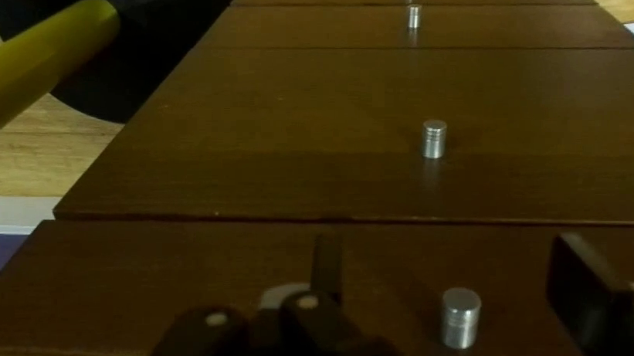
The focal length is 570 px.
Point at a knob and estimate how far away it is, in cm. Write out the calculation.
Pixel: (461, 317)
Endpoints: (459, 350), (462, 287)
Size in the image = sqrt((462 - 459)^2 + (350 - 287)^2) = 63 px
Physical size: about 2.0 cm
Depth = focal length * physical size / size in the image = 570 * 2.0 / 63 = 18.1 cm
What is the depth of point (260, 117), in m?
0.336
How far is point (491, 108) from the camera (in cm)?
34.2
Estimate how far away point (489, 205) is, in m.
0.256
